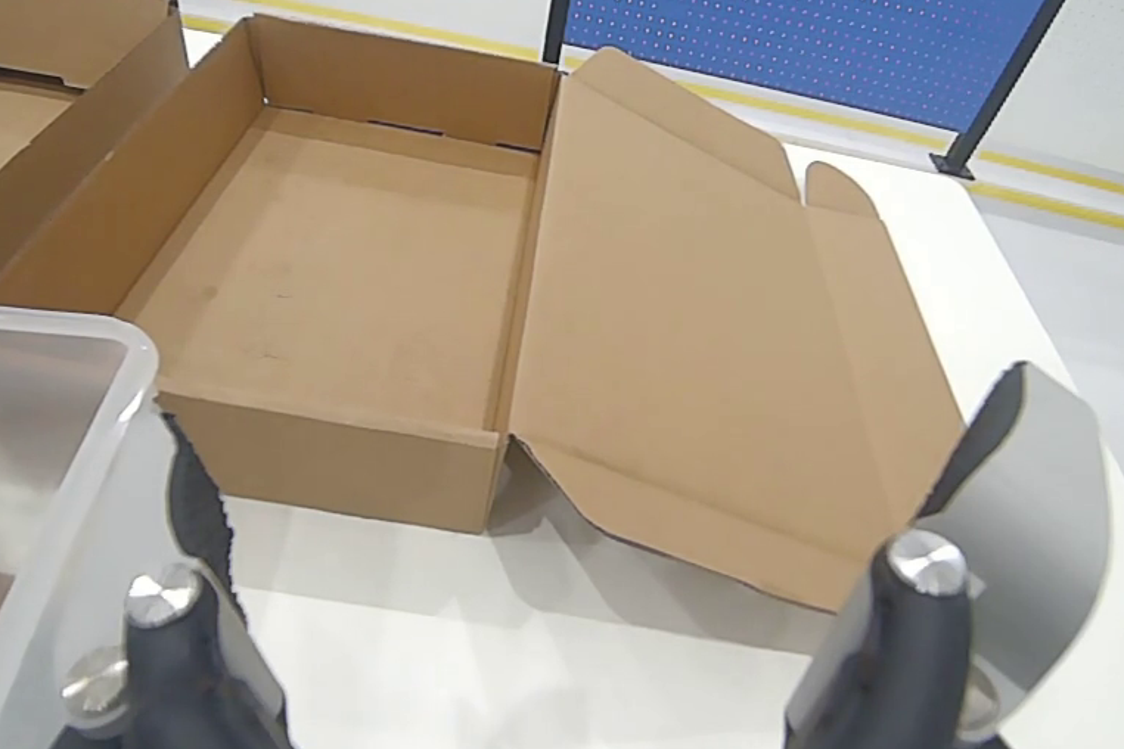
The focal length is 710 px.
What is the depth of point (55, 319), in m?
0.229
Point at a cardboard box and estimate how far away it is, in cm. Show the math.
Position in the image: (385, 260)
Opposite edges: (64, 203), (942, 372)
Span in pixels = √((942 - 64)² + (372 - 203)²) = 894 px
Physical span ≈ 48.3 cm
Depth = focal length × physical span / span in pixels = 710 × 48.3 / 894 = 38.4 cm
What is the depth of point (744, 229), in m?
0.451
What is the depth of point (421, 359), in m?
0.369
